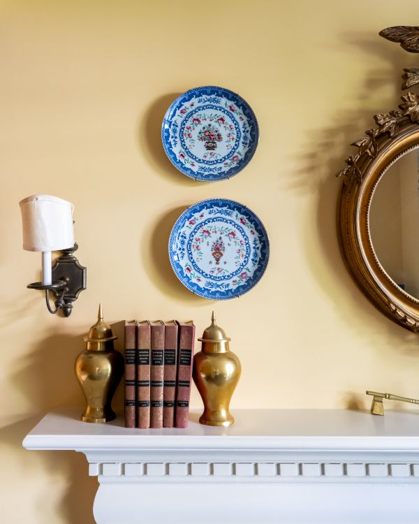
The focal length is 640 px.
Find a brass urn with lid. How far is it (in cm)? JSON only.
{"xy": [99, 371], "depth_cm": 141.5}
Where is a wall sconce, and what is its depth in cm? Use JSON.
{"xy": [48, 239], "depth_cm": 138.6}
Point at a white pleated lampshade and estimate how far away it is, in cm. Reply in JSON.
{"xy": [47, 223], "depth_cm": 138.6}
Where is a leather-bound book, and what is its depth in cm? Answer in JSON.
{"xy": [144, 374], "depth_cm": 140.0}
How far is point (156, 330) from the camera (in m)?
1.40
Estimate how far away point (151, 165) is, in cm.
155.6
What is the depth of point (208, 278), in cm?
153.3
